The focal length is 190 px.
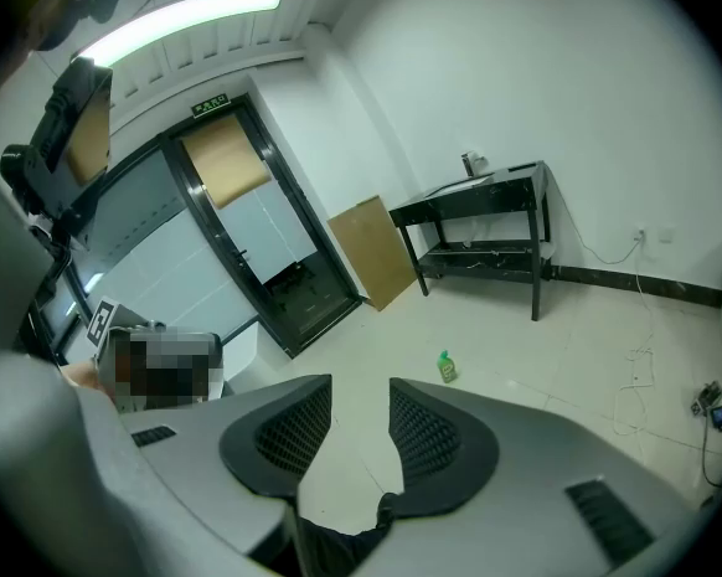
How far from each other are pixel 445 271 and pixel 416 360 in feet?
2.14

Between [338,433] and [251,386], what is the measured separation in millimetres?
577

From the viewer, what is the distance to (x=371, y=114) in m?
1.19

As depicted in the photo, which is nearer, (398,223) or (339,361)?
(398,223)

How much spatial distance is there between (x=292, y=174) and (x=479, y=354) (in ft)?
6.73

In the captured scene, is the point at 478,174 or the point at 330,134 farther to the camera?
the point at 330,134

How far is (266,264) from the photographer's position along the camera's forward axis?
160.3 cm

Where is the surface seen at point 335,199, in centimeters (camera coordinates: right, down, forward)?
(-21.8, -75.7, 149.8)

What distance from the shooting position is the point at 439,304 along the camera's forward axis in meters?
1.47

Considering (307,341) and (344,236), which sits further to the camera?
(307,341)

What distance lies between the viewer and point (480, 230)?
1.30 metres

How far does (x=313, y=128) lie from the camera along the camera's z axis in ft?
4.21

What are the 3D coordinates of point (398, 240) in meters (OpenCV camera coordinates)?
(0.375, -0.482, 1.811)

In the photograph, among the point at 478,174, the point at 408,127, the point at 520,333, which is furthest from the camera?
the point at 408,127

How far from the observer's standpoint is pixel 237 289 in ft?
4.93

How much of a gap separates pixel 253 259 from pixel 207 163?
0.98 metres

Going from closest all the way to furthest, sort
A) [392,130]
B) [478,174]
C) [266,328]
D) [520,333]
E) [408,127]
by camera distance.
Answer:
[520,333]
[478,174]
[408,127]
[392,130]
[266,328]

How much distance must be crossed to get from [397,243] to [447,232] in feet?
1.59

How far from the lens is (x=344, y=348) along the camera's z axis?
1.59m

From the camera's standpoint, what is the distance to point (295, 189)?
1601 millimetres

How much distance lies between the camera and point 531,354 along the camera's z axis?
743 mm

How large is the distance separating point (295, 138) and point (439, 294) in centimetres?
180.0

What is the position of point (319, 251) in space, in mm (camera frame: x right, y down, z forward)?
(-414, -370, 1827)
